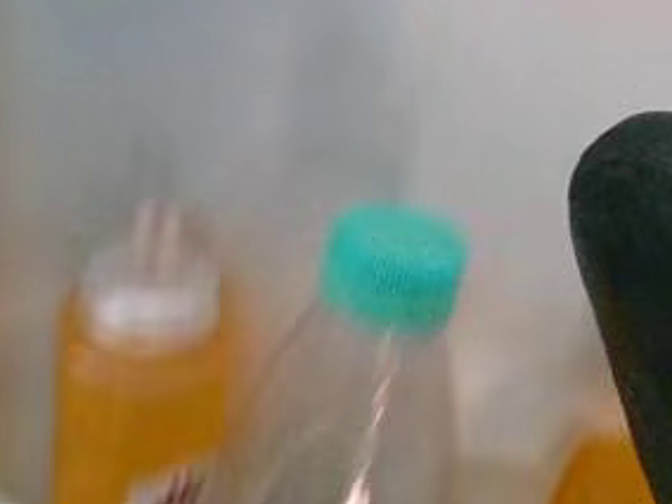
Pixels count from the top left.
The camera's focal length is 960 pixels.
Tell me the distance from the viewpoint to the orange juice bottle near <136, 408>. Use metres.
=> 0.235 meters, roughly.
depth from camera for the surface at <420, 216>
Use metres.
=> The surface at <420, 216> sits about 0.204 meters away.
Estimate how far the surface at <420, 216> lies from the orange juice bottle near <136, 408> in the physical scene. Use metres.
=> Estimated: 0.086 meters.
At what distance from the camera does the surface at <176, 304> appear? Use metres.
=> Roughly 0.231 meters.
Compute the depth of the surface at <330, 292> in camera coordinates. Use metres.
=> About 0.206 meters from the camera.
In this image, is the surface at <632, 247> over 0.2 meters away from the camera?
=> no
